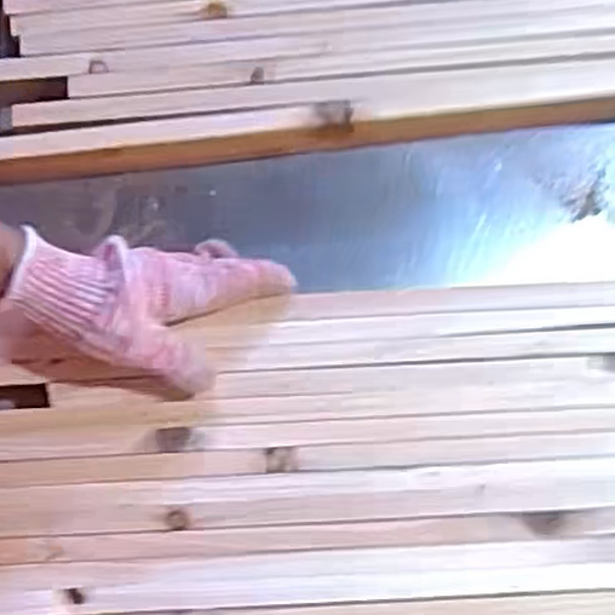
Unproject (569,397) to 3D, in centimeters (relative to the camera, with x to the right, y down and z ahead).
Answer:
(17.1, 6.0, 53.7)

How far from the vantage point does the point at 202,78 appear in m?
0.579

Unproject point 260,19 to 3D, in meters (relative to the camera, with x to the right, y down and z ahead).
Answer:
(-0.034, -0.203, 0.589)

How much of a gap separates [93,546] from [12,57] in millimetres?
345

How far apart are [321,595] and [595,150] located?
369mm

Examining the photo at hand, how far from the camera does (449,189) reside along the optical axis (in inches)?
23.60

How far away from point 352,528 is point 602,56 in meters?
0.370

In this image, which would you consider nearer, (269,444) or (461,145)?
(269,444)

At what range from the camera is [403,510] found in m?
0.517

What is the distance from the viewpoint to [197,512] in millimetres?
506

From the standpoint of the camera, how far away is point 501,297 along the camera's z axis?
0.545 metres

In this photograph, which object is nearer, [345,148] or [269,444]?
[269,444]

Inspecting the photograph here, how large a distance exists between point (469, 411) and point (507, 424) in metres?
0.026

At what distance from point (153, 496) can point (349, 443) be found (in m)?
0.132

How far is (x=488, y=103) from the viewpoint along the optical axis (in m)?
0.571

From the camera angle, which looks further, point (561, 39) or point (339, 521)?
point (561, 39)

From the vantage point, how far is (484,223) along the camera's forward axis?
23.40 inches

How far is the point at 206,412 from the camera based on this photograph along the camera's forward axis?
1.700ft

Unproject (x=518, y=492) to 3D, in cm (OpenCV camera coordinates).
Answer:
(13.6, 12.0, 52.3)

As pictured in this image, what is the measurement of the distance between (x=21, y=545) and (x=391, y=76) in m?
0.405

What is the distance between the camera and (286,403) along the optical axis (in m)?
0.523
